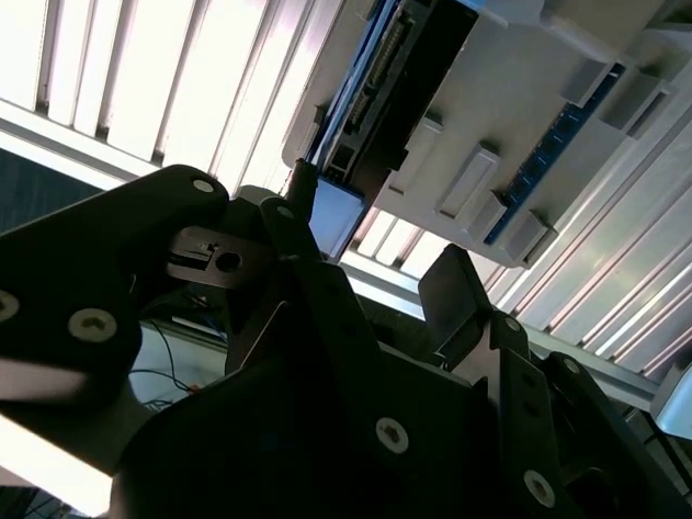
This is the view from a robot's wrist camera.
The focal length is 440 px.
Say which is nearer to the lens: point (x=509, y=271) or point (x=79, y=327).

Point (x=79, y=327) is closer to the camera.

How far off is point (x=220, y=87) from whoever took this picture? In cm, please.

Somewhere near 28.3 cm.

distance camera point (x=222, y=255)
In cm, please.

About 10.4 cm from the camera.

